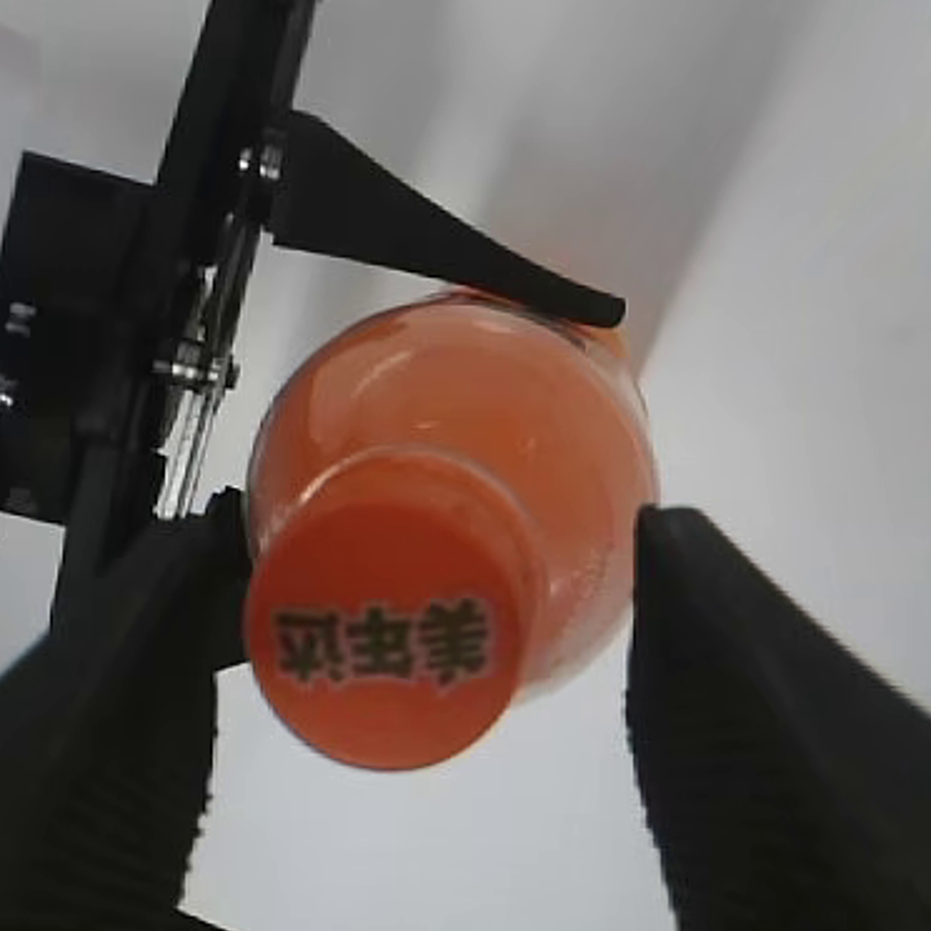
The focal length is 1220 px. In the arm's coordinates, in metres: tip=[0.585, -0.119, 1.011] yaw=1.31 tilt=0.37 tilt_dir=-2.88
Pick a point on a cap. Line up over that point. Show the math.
Cap: at (384, 636)
Going straight down, the gripper lands at: (427, 602)
Offset right in the picture: about -0.004 m
Offset up in the picture: about -0.004 m
Picture right, in the arm's axes = (cos(yaw), sin(yaw)) = (cos(1.31), sin(1.31)) = (0.258, 0.966)
Picture up, in the arm's axes = (-sin(yaw), cos(yaw)) = (-0.966, 0.258)
Move = offset right * picture right + offset up * picture up = -0.004 * (0.258, 0.966) + (-0.004) * (-0.966, 0.258) = (0.003, -0.005) m
New position = tip + move = (0.585, -0.119) + (0.003, -0.005) = (0.588, -0.124) m
Distance to move = sqrt(0.003^2 + (-0.005)^2) = 0.006 m
Already lined up (within 0.02 m)? 0.006 < 0.02, so yes
